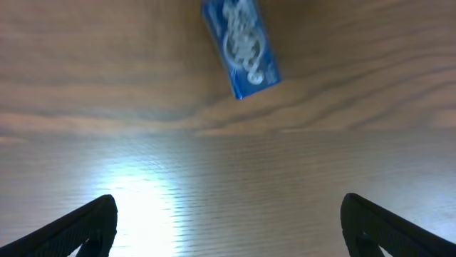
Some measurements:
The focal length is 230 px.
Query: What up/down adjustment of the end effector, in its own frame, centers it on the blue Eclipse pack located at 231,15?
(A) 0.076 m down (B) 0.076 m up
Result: (B)
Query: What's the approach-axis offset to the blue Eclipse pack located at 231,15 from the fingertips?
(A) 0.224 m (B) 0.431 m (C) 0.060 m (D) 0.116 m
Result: (D)
